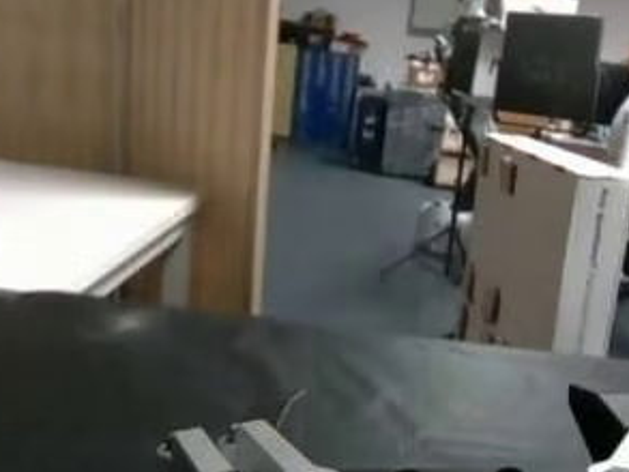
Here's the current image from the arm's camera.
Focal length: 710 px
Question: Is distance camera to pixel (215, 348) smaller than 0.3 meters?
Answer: Nope

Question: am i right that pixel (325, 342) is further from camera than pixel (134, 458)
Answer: Yep

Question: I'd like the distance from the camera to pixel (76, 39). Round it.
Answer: 1.41 meters

